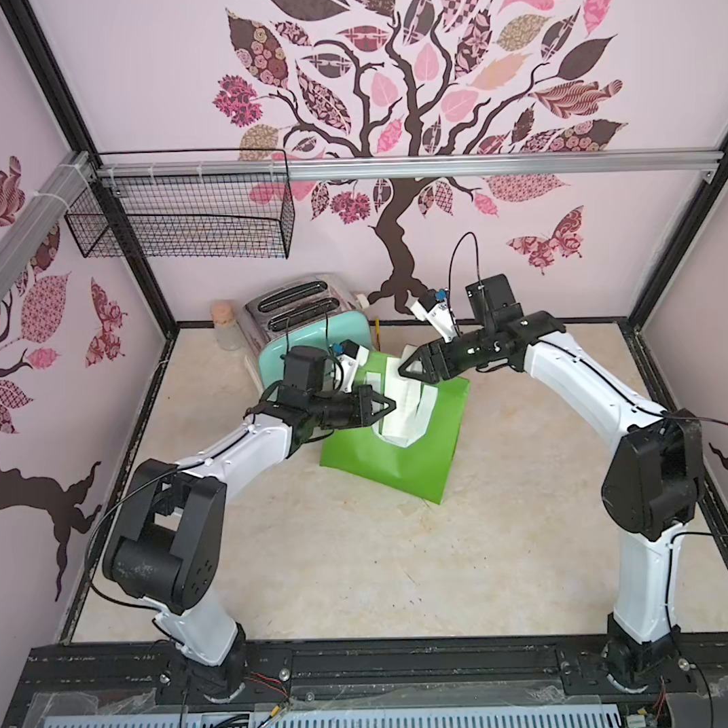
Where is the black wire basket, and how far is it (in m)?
(112, 216), 0.978 m
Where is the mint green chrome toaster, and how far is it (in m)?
(320, 310), 1.004 m
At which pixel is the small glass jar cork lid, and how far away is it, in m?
(225, 312), 1.105 m
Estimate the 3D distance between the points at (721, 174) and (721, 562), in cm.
72.0
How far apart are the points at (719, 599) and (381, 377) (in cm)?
68.2
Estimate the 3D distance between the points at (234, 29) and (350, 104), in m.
0.211
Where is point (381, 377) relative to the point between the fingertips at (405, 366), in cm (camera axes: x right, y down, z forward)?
-4.3, 1.9, 0.0
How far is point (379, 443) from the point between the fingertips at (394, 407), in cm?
6.9
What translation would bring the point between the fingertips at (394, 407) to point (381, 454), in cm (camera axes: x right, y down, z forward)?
-2.4, 8.4, 0.5
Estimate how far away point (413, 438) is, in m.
0.862
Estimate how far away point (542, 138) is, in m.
0.932
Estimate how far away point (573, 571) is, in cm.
85.5
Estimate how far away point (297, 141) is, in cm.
92.5
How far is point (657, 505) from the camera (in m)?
0.532
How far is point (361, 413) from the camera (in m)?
0.781
